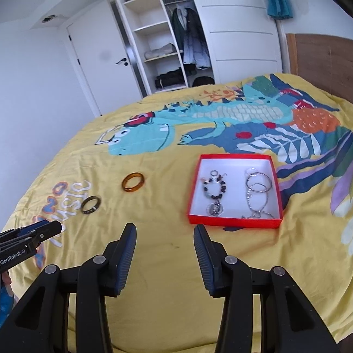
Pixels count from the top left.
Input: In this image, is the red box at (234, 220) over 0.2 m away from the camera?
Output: yes
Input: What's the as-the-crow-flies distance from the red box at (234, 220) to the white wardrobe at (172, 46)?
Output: About 1.772 m.
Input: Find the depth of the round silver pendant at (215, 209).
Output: It's roughly 0.374 m from the lens.
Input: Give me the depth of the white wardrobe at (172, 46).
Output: Somewhere near 1.348 m.
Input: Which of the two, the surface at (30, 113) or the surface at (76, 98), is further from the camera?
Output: It's the surface at (76, 98).
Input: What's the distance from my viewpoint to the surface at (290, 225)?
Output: Close to 0.284 m.
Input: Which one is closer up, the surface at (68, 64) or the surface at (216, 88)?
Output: Should be the surface at (216, 88).
